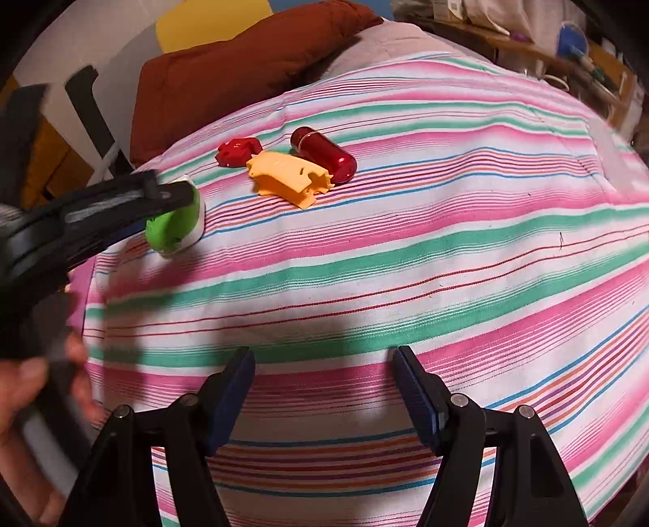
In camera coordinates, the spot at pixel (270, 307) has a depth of 0.146 meters.
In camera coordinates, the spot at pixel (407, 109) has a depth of 0.204 meters.
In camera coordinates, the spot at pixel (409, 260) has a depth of 0.139 meters.
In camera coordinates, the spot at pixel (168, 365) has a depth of 0.143 meters.
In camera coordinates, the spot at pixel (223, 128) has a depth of 0.267 meters.
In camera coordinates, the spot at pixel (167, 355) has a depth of 0.146 meters.
